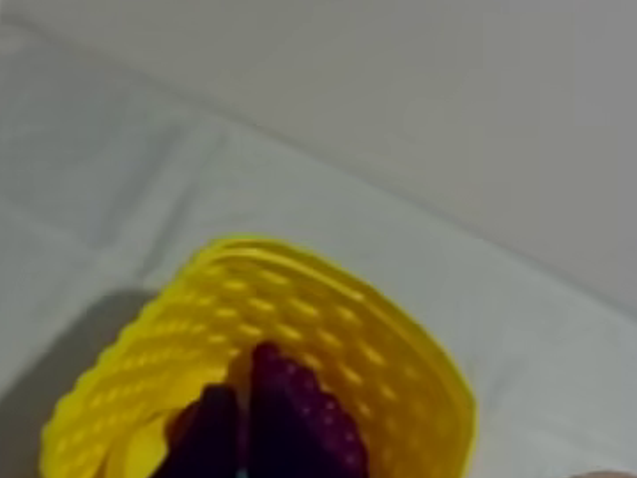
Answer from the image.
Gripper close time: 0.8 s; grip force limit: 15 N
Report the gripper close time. The gripper close time is 0.8 s.
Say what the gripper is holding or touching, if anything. The dark gripper fingers are reaching into the yellow basket, at or next to a bumpy purple object.
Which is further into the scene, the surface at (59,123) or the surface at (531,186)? surface at (531,186)
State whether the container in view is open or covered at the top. Open at the top
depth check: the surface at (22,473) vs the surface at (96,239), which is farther surface at (96,239)
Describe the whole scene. A yellow basket with a bumpy, woven-looking texture sits on a pale, whitish surface. Inside it are a dark purple, bumpy object and something yellow, with dark gripper fingers reaching in from the bottom of the view. A plain greyish area fills the upper right, and the picture is slightly blurry.
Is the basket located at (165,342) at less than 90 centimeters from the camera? yep
